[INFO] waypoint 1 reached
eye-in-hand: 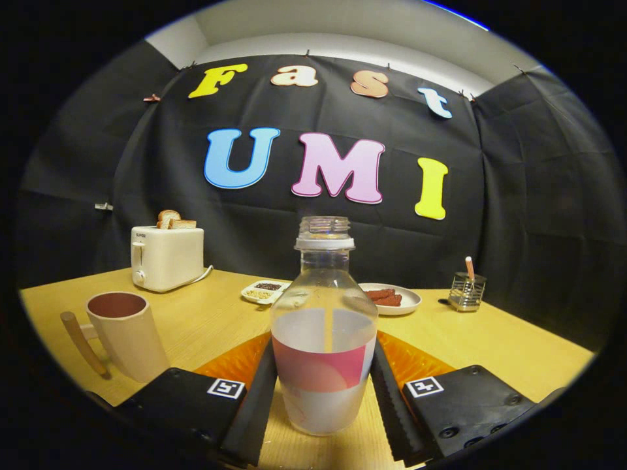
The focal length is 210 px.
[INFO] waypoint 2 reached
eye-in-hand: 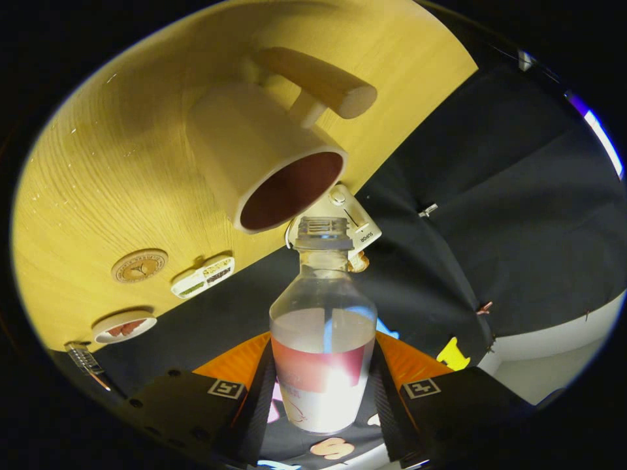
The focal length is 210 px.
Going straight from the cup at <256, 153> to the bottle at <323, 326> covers 0.092m.
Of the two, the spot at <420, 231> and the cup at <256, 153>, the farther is the spot at <420, 231>.
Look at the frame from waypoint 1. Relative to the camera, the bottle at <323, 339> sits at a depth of 0.090m.
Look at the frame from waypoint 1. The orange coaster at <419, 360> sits 0.085m from the camera.
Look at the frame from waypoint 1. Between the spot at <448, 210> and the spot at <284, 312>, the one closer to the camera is the spot at <284, 312>.
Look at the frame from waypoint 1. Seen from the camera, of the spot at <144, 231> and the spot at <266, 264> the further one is the spot at <266, 264>.
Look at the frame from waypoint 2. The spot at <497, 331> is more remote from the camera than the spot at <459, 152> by 0.207m.
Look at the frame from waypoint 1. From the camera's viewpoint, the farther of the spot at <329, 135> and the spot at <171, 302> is the spot at <329, 135>.
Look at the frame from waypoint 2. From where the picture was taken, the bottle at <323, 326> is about 0.092m away.
